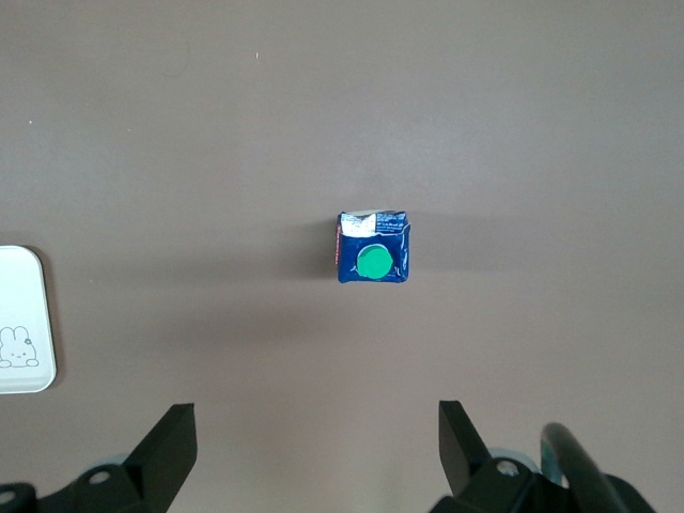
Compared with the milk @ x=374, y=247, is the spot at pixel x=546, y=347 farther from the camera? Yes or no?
yes
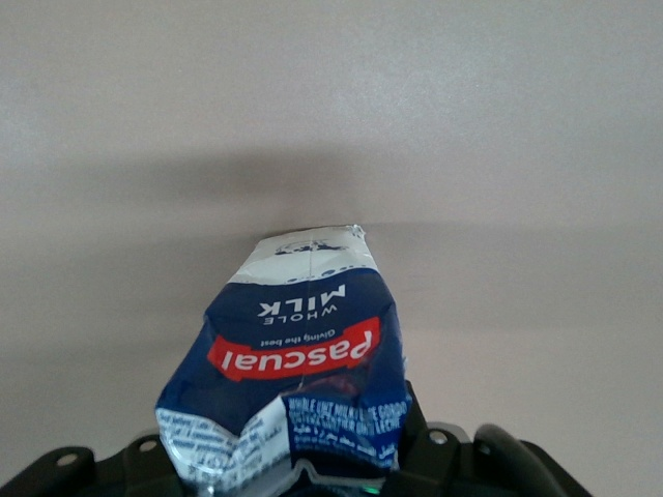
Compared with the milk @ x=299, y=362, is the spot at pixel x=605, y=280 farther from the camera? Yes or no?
yes
